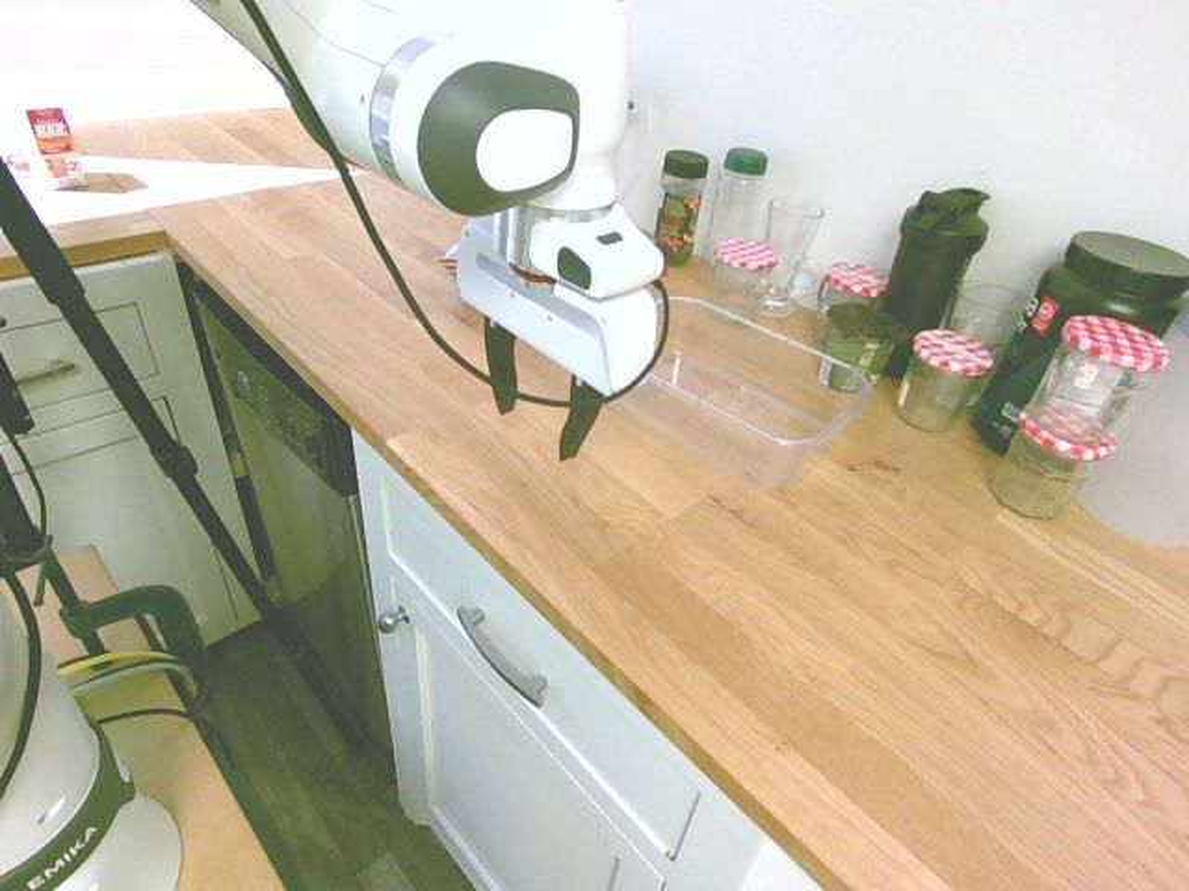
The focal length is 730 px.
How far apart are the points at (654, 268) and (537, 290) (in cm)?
9.8
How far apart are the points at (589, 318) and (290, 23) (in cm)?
25.1
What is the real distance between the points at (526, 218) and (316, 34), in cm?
16.1
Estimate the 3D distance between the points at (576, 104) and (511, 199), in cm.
6.7
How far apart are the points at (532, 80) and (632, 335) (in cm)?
17.7
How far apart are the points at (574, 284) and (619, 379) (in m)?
0.074
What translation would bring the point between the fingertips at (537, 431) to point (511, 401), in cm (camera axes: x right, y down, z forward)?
-2.5, -2.8, 1.7
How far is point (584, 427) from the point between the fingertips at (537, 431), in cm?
6.3
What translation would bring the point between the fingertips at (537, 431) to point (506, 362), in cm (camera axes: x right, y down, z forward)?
-2.7, -6.0, -1.5
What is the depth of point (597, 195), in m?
0.496
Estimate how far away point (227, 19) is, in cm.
38.8
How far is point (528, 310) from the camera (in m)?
0.571
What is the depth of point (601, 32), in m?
0.434
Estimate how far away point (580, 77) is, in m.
0.439
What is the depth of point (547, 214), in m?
0.492
